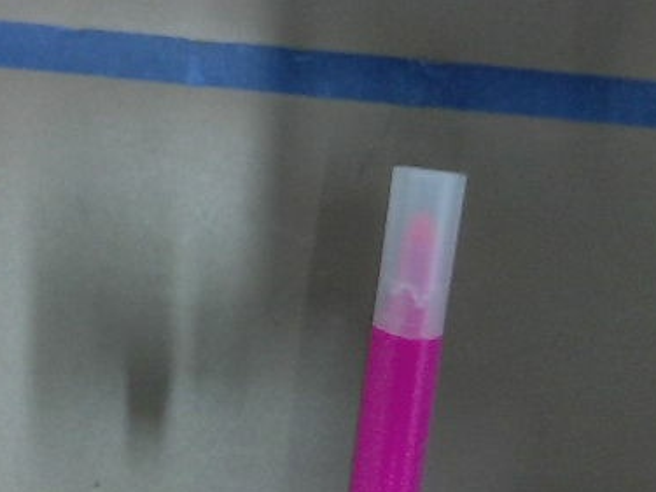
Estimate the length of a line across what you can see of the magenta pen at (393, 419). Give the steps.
True size ≈ 1.6 cm
Edges: (360, 415), (429, 425)
Size in pixels = √((429 - 360)² + (425 - 415)²) = 70 px
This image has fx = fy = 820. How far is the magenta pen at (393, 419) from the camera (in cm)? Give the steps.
Distance from the camera = focal length × true size / size in pixels = 820 × 1.6 / 70 = 18.7 cm
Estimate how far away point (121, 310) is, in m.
0.19
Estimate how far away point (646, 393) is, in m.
0.19
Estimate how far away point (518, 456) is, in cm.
19.3
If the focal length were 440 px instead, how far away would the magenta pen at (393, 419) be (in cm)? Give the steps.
Distance from the camera = focal length × true size / size in pixels = 440 × 1.6 / 70 = 10.1 cm
